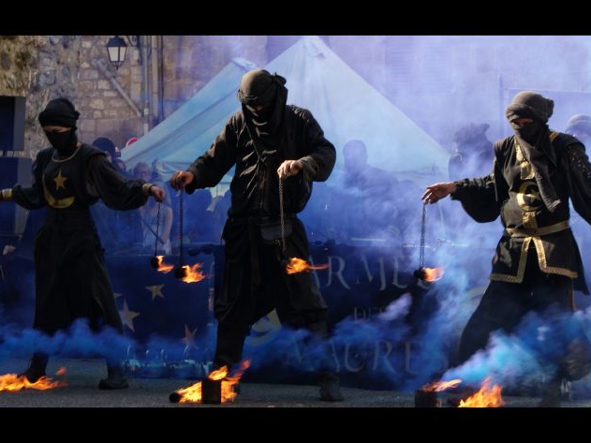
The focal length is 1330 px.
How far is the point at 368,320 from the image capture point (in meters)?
9.51

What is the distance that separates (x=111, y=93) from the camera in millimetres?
18963

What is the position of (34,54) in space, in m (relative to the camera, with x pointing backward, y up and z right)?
(-13.56, 1.69, -2.66)

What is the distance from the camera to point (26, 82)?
13.5 meters

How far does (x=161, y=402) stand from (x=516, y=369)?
2.30 m

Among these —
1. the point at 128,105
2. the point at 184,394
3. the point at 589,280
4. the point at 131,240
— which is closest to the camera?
the point at 184,394

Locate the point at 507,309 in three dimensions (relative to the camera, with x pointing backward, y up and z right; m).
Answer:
(-8.36, -0.55, 1.33)

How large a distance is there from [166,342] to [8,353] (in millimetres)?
1192

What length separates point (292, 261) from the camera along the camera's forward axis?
8.70 metres

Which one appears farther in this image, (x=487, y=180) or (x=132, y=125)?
(x=132, y=125)

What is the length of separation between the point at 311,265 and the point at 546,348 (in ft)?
6.47

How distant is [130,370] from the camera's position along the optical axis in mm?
10161

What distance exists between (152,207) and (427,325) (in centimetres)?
506

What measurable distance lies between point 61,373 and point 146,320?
30.6 inches

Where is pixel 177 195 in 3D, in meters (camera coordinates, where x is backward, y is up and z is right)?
(-13.07, 0.26, -1.16)

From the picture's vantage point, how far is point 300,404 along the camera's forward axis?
8.60 m

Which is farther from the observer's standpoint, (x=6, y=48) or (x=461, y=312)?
(x=6, y=48)

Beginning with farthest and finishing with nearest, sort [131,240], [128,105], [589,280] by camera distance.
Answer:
[128,105] > [131,240] > [589,280]

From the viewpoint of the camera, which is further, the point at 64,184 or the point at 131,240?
the point at 131,240

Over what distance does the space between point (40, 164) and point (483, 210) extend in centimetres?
319

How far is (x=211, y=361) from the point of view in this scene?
32.7ft

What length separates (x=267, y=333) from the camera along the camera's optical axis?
982cm

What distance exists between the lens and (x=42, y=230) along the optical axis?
31.3 ft
